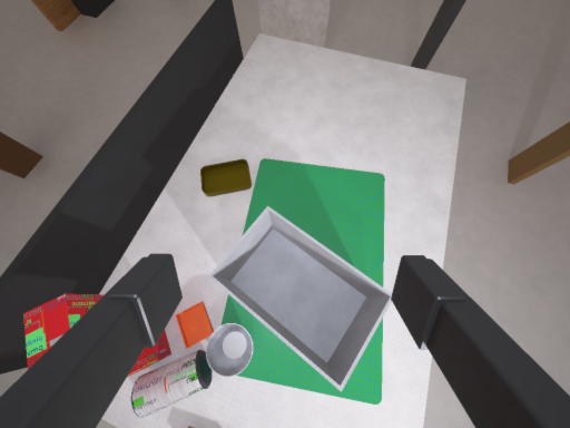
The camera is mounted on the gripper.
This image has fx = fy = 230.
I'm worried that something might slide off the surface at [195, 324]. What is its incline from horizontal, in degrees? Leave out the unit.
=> 0
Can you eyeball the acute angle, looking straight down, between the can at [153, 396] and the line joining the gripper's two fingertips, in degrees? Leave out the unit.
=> 22
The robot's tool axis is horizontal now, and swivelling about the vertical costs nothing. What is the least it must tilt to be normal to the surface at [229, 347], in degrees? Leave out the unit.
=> 90
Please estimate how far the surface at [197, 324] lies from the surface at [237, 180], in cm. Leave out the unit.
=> 35
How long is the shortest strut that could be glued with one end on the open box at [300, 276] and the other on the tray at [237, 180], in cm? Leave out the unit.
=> 12
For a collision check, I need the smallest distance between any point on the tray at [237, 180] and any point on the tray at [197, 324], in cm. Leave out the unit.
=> 25
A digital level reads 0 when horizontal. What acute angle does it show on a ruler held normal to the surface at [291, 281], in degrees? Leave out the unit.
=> 90
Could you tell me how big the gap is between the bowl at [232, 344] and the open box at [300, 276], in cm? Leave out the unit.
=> 4
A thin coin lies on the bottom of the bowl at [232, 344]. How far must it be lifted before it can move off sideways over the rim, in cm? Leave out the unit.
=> 4
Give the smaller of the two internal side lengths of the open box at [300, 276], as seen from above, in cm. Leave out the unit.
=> 15
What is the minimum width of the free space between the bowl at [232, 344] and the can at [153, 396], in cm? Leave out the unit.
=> 1
